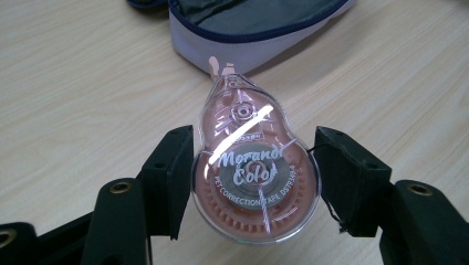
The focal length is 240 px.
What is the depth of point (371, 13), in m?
0.273
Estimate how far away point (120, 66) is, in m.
0.230
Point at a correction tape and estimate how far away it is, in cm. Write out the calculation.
Location: (256, 183)
Edges: (192, 193), (290, 131)
Span in the image = sqrt((290 - 192)**2 + (193 - 131)**2) = 116 px
Real span ~ 4.4 cm
Depth = focal length * real span / span in the image = 240 * 4.4 / 116 = 9.1 cm
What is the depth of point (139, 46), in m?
0.246
